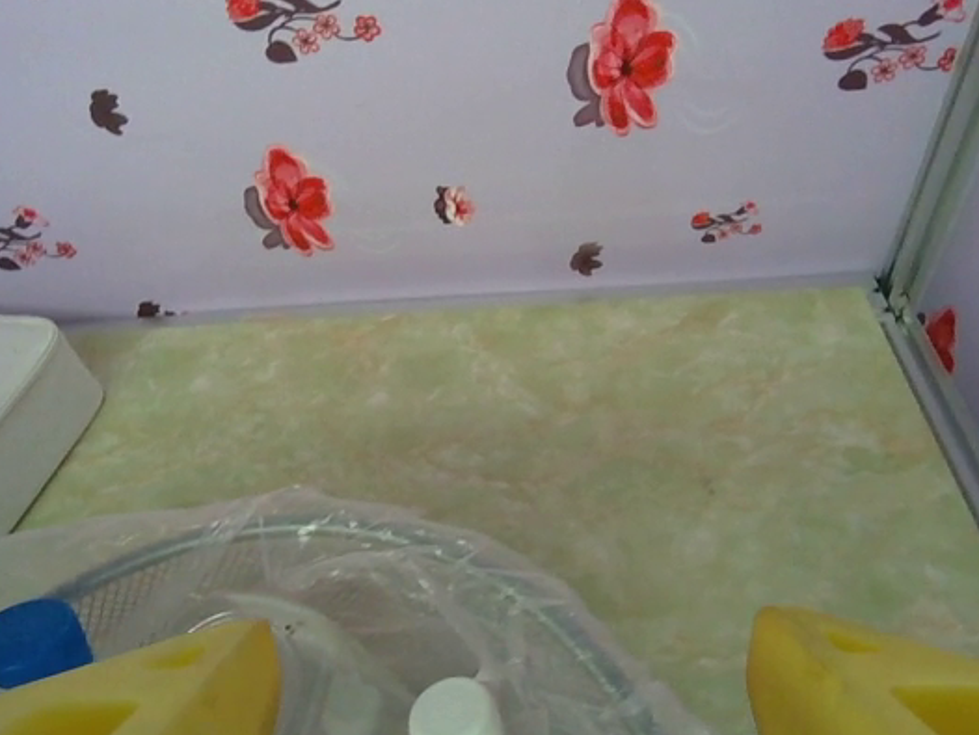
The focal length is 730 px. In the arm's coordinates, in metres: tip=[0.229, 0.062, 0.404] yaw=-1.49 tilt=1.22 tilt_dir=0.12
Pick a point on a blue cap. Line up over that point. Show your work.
Blue cap: at (26, 641)
Going straight down, the gripper lands: below the picture
Offset right in the picture ≈ -0.153 m
Offset up in the picture ≈ 0.053 m
Picture right, in the arm's axes = (cos(yaw), sin(yaw)) = (cos(-1.49), sin(-1.49)) = (0.081, -0.997)
Picture up, in the arm's axes = (-sin(yaw), cos(yaw)) = (0.997, 0.081)
Move = offset right * picture right + offset up * picture up = -0.153 * (0.081, -0.997) + 0.053 * (0.997, 0.081) = (0.040, 0.157) m
New position = tip + move = (0.229, 0.062) + (0.040, 0.157) = (0.269, 0.219) m
Distance to move = sqrt(0.040^2 + 0.157^2) = 0.162 m
Lined up already (within 0.02 m)? 0.162 >= 0.02, so no
